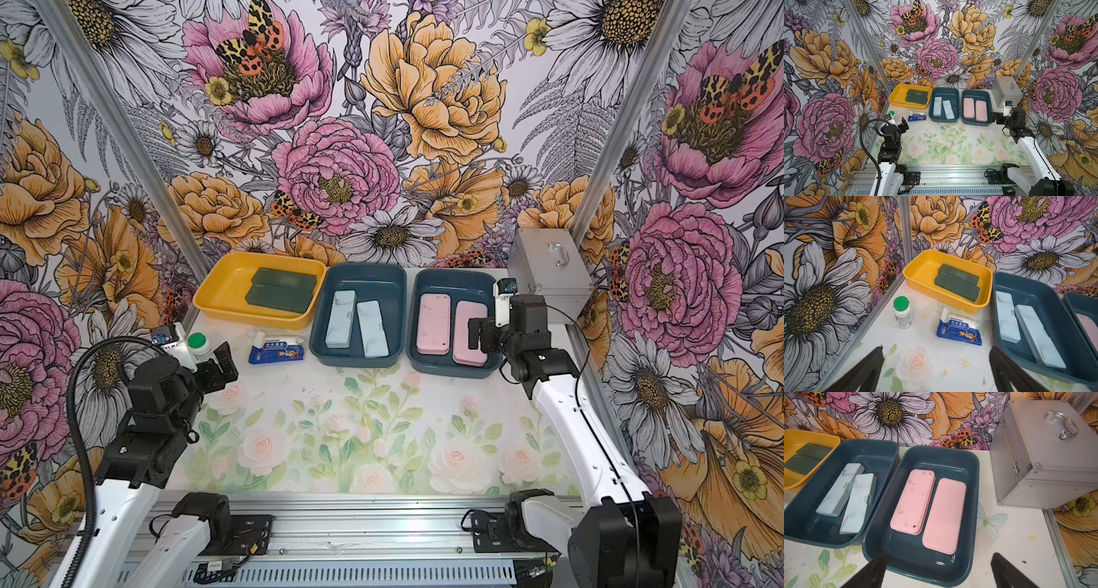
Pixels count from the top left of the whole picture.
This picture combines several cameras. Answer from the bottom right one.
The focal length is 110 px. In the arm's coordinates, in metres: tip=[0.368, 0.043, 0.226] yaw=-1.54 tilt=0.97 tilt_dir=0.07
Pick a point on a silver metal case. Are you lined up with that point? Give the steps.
Silver metal case: at (1047, 456)
Going straight down, the gripper lands at: (944, 558)
Gap right in the picture ≈ 0.215 m
Gap up in the picture ≈ 0.169 m
Picture right, in the arm's axes = (cos(yaw), sin(yaw)) = (cos(-1.54), sin(-1.54)) = (0.031, -1.000)
Picture up, in the arm's axes = (-sin(yaw), cos(yaw)) = (1.000, 0.031)
Move = gap right × picture right + gap up × picture up = 0.215 × (0.031, -1.000) + 0.169 × (1.000, 0.031) = (0.176, -0.210) m
New position = tip + move = (0.368, 0.043) + (0.176, -0.210) = (0.544, -0.167) m
Distance to move = √(0.176² + (-0.210)²) = 0.274 m
Lined up (within 0.02 m)? 0.274 ≥ 0.02, so no
